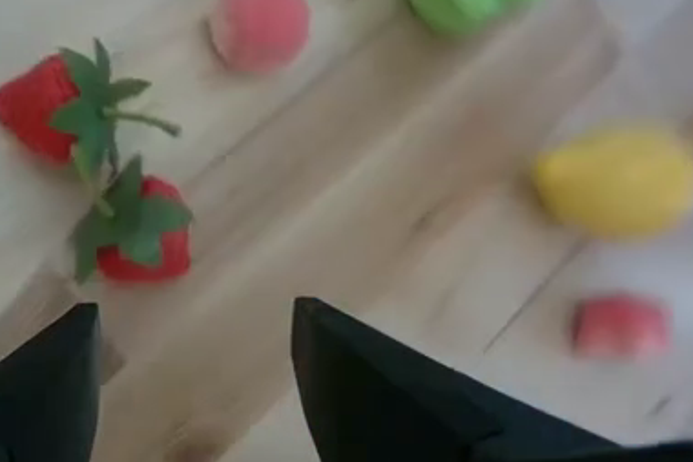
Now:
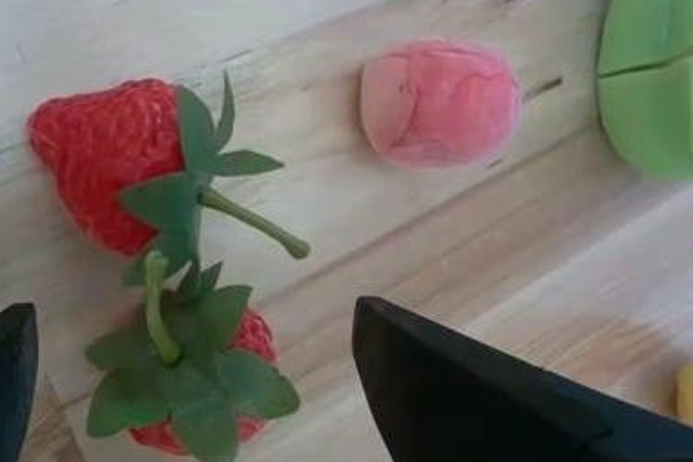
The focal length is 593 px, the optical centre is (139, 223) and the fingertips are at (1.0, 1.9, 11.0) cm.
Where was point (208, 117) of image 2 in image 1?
[92, 62]
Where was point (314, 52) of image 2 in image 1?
[177, 11]
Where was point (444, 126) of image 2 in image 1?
[259, 38]
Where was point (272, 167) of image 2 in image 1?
[142, 85]
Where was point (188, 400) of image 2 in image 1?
[127, 234]
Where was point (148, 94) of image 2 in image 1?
[51, 63]
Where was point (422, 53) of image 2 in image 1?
out of view
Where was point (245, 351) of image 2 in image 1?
[154, 195]
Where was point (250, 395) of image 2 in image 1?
[164, 221]
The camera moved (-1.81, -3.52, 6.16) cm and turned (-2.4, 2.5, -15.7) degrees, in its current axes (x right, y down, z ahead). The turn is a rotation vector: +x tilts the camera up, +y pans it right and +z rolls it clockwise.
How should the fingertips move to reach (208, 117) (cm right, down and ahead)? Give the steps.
Match in image 1: (92, 62)
Lens distortion: small
Without the rotation = (92, 62) rotated by (2.4, -2.5, 15.7) degrees = (115, 24)
Shift in x = 115 - 208 = -93 px
Pixels from centre = 115 - 139 = -24 px
Depth = (focal length * move right - pixels from centre * move ahead) / shift = (593 * (-1.81) - (-24) * 6.16) / (-93) = (-1073.33 - (-147.84)) / (-93) = -925.49 / (-93) = 10.0 cm
Right of the camera = (x - centre x) * depth / focal length = (208 - 139) * 10.0 / 593 = 1.2 cm
Down from the camera = (y - centre y) * depth / focal length = (117 - 223) * 10.0 / 593 = -1.8 cm
Offset = (right, down, depth) - fingertips = (1.2, -1.8, 10.0) - (1.0, 1.9, 11.0) = (0.2, -3.7, -1.0) cm
Is that point where the fingertips would close? no
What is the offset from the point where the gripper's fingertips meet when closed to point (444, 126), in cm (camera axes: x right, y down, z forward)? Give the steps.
Match in image 1: (259, 38)
Lens distortion: small
Without the rotation = (259, 38) rotated by (2.4, -2.5, 15.7) degrees = (283, 49)
Shift in x = 283 - 444 = -161 px
Pixels from centre = 283 - 139 = 144 px
Depth = (focal length * move right - pixels from centre * move ahead) / shift = (593 * (-1.81) - 144 * 6.16) / (-161) = (-1073.33 - 887.04) / (-161) = -1960.37 / (-161) = 12.2 cm
Right of the camera = (x - centre x) * depth / focal length = (444 - 139) * 12.2 / 593 = 6.3 cm
Down from the camera = (y - centre y) * depth / focal length = (126 - 223) * 12.2 / 593 = -2.0 cm
Offset = (right, down, depth) - fingertips = (6.3, -2.0, 12.2) - (1.0, 1.9, 11.0) = (5.3, -3.9, 1.2) cm
Is that point where the fingertips would close? no
